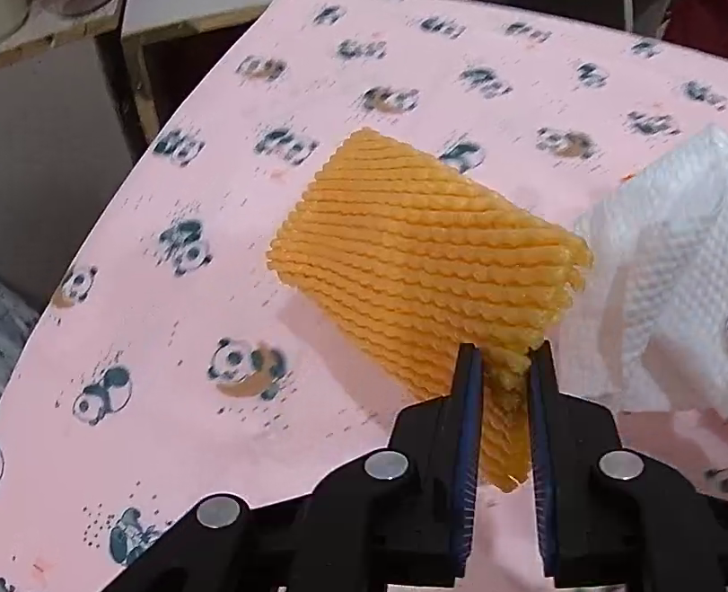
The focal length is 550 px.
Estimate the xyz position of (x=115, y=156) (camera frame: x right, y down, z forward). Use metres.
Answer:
(-0.291, -0.143, 0.572)

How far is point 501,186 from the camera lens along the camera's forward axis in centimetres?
29.3

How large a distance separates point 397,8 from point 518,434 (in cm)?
40.2

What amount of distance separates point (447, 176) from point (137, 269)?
0.601ft

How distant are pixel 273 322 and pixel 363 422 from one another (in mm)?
62

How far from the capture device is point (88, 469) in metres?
0.21

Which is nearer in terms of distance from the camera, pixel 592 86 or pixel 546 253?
pixel 546 253

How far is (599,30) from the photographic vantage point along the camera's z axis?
39.9cm

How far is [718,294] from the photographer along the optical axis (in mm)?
142

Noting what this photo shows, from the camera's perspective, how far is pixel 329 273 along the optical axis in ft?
0.56

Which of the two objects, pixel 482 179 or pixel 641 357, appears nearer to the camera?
pixel 641 357

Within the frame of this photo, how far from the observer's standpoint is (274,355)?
0.24 metres

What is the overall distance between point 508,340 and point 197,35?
1.653 ft

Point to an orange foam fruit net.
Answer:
(426, 252)

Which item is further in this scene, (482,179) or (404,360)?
(482,179)

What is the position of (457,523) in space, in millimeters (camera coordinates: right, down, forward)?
(12, 32, 73)

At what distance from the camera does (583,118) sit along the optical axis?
329mm

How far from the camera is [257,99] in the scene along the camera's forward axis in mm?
346

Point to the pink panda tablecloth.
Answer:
(144, 315)
